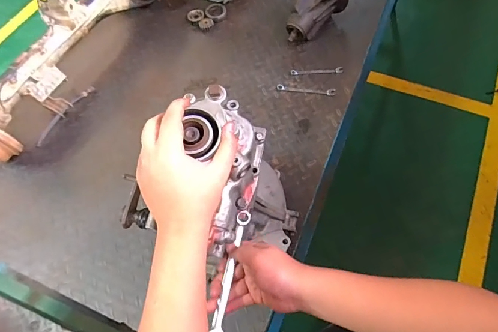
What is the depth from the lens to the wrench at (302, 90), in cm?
103.1
